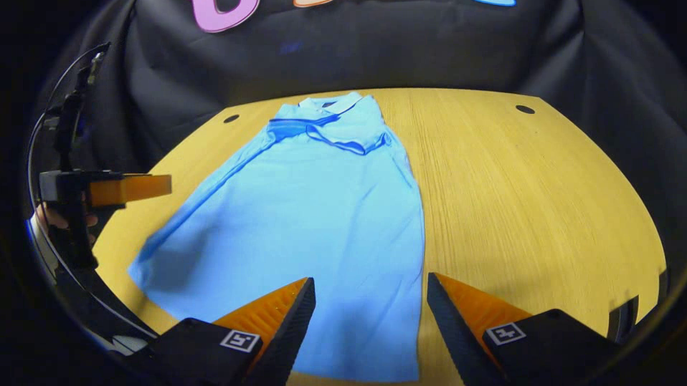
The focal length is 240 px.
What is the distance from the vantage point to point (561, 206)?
0.200 metres

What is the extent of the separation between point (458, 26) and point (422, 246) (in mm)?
648

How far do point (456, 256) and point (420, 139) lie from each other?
0.793 feet

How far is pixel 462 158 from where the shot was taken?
307mm

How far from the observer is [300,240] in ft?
0.834

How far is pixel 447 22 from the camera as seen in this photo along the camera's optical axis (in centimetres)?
40.5

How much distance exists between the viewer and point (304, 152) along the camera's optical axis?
0.387 meters

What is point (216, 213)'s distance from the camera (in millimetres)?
310

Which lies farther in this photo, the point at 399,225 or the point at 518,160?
the point at 518,160

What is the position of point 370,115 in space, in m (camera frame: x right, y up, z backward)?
(0.053, 0.181, -0.446)

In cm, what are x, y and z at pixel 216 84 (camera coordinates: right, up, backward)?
(-45.5, 41.4, -62.2)

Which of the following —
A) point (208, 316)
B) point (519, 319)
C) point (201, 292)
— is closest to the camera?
point (519, 319)

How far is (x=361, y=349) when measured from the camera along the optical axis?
153mm

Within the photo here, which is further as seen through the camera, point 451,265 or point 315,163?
point 315,163

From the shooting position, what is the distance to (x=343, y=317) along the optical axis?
180mm

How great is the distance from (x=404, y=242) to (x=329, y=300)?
3.96 inches

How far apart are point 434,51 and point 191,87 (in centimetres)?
81.2

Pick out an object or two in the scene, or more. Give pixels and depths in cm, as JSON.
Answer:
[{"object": "shirt", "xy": [317, 220], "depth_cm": 27.2}, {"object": "bare table", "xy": [539, 205], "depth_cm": 21.3}]
